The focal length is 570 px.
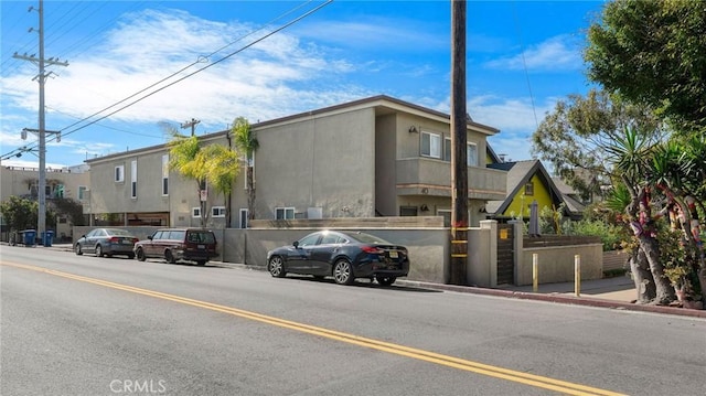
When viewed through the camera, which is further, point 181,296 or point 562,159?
point 562,159

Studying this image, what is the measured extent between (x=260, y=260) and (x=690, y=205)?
49.6ft

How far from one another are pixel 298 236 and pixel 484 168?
1019cm

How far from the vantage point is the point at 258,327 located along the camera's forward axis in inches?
333

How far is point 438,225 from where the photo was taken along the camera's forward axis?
53.0 ft

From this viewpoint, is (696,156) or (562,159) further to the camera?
(562,159)

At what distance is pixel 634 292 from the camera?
13766 millimetres

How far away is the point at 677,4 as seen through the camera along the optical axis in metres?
11.1

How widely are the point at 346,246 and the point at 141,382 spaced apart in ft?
30.8

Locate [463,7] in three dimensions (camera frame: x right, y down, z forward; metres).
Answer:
(2.92, -5.02, 14.97)

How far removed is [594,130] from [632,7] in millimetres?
17161

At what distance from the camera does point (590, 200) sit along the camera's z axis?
120 feet

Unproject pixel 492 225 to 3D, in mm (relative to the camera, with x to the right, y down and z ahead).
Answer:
(3746, 740, 15266)

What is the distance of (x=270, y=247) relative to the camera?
21469mm

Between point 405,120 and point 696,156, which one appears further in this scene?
point 405,120

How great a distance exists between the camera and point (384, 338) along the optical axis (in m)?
7.72

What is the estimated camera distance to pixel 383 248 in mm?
14500

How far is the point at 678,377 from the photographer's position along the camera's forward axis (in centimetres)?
593

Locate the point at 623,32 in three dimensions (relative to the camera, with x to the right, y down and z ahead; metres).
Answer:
(5.96, -3.64, 12.52)

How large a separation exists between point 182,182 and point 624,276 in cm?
2287

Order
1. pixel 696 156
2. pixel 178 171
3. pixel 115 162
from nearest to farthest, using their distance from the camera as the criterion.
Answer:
1. pixel 696 156
2. pixel 178 171
3. pixel 115 162

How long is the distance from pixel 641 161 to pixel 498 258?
4906mm

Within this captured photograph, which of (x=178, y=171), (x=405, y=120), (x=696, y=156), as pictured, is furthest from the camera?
(x=178, y=171)
